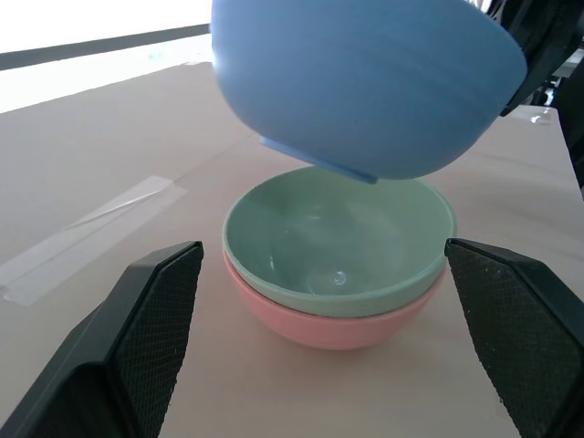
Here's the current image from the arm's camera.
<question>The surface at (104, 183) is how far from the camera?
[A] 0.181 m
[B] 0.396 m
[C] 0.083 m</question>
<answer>[B] 0.396 m</answer>
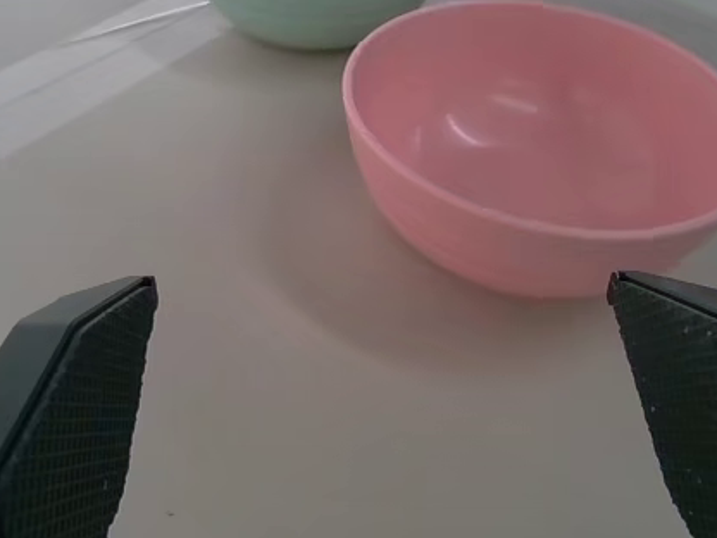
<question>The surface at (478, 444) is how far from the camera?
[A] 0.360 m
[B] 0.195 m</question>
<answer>[B] 0.195 m</answer>
